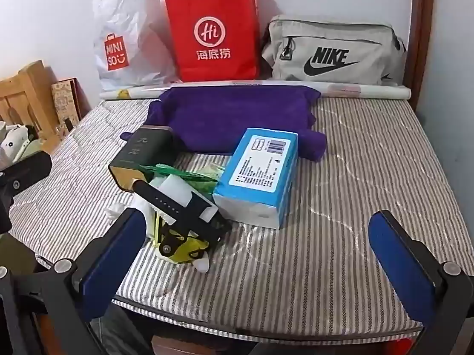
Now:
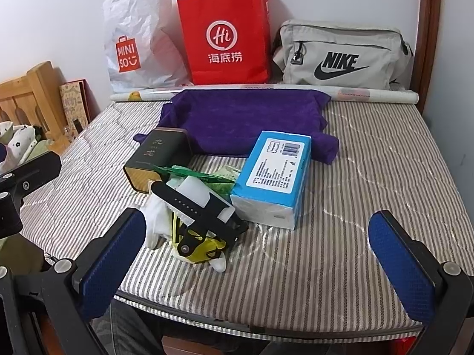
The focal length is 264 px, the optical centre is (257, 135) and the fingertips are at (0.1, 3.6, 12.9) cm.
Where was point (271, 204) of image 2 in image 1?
[255, 203]
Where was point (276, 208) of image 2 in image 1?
[260, 207]
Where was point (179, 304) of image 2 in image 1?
[162, 304]
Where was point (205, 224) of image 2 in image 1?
[187, 224]
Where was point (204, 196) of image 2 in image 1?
[186, 195]
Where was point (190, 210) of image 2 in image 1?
[171, 210]
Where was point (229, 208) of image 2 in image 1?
[211, 207]
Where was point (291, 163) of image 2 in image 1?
[276, 161]
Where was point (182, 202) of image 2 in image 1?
[164, 201]
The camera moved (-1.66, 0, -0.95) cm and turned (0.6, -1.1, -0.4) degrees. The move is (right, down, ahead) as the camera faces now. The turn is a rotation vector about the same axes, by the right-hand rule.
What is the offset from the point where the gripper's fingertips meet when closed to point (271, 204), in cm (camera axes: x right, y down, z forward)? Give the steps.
In image 1: (255, 203)
Lens distortion: too large to triangulate
Depth by eye ≈ 33.6 cm
Right of the camera ≈ 1.9 cm
Down from the camera ≈ 9.0 cm
From the fingertips = (right, down, depth) − fingertips = (1.9, 9.0, 33.6) − (0.1, 3.6, 12.9) = (1.8, 5.4, 20.7) cm
Would closing now pinch that exact spot? no
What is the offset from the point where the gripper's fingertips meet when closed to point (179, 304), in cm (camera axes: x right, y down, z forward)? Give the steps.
In image 1: (162, 304)
Lens distortion: too large to triangulate
Depth by eye ≈ 27.6 cm
Right of the camera ≈ -9.9 cm
Down from the camera ≈ 21.6 cm
From the fingertips = (right, down, depth) − fingertips = (-9.9, 21.6, 27.6) − (0.1, 3.6, 12.9) = (-10.0, 18.0, 14.7) cm
Would closing now pinch that exact spot? no
